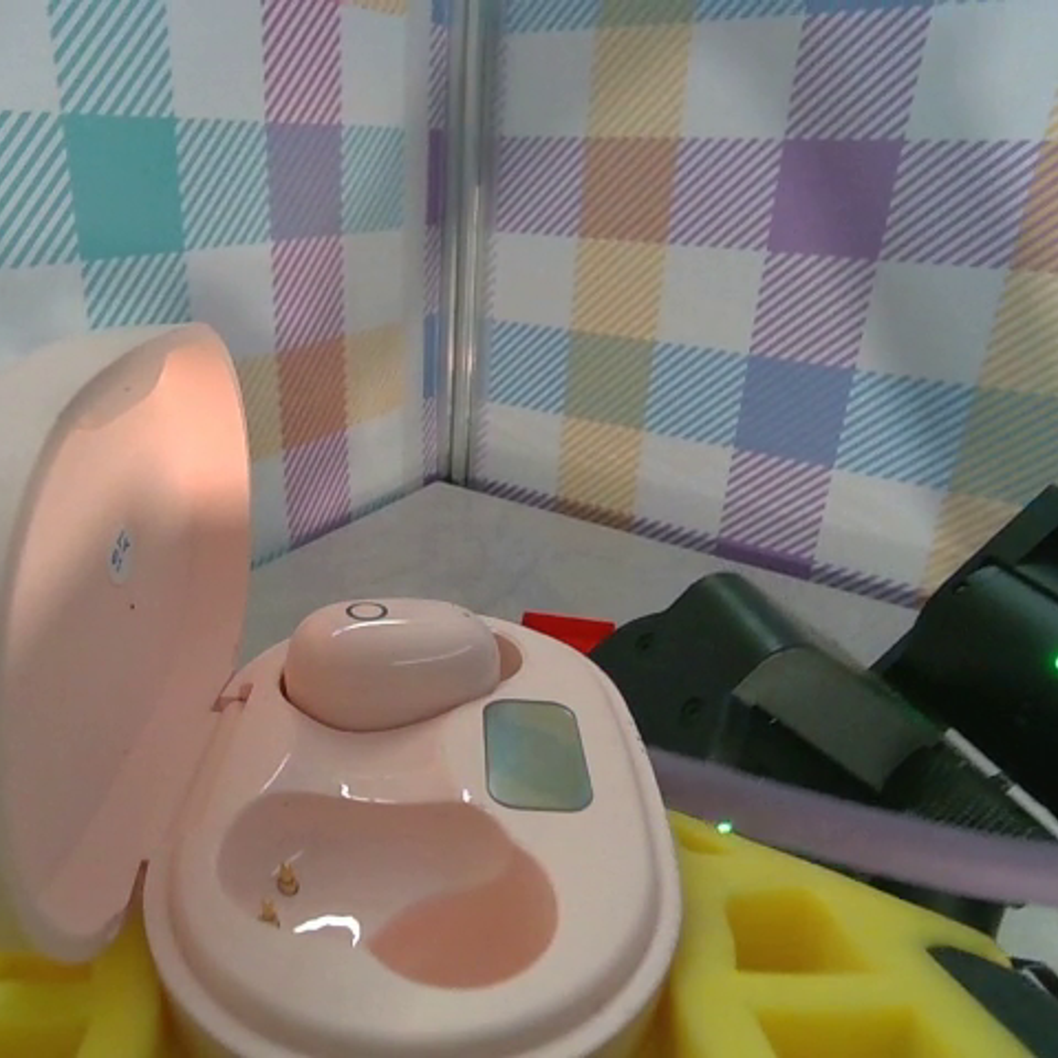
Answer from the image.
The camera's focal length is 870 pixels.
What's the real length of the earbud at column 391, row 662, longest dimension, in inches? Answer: 0.8 inches
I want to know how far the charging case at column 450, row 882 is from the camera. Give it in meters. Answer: 0.062 meters
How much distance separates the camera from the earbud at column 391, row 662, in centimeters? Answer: 7.9 centimeters
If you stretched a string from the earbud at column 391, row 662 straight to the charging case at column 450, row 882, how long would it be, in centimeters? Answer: 2.2 centimeters
